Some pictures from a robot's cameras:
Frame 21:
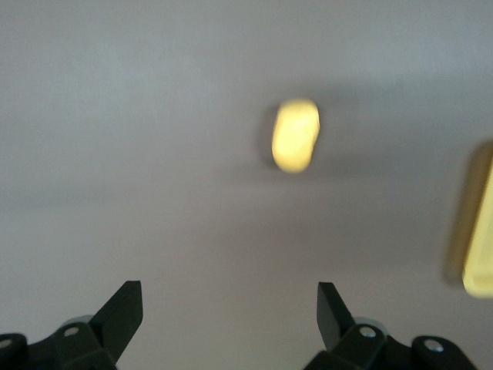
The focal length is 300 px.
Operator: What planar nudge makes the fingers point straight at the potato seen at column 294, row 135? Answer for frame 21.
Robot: right: 6.7 cm; up: 11.0 cm
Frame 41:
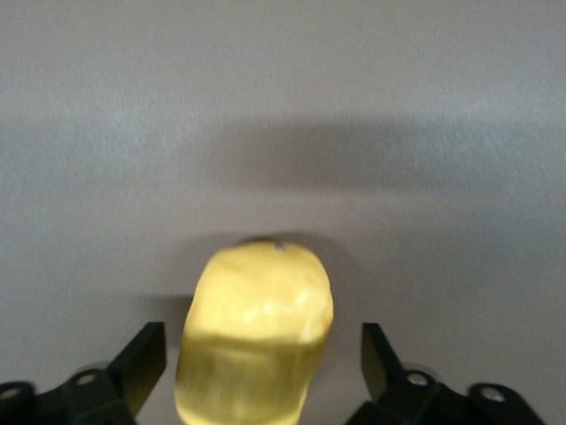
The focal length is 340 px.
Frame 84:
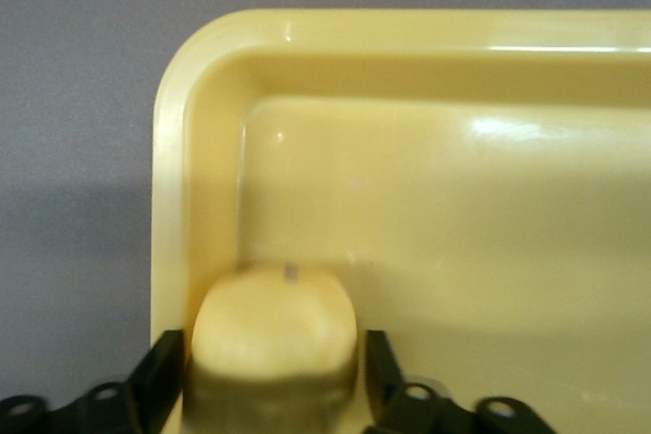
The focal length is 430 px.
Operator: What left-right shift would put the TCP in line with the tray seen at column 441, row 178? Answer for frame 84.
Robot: right: 6.6 cm
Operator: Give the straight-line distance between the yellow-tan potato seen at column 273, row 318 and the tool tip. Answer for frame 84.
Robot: 3.3 cm
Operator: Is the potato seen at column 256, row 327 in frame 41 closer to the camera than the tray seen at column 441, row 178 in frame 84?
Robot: yes
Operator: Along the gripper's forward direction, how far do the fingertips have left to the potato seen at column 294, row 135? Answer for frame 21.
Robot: 22.0 cm
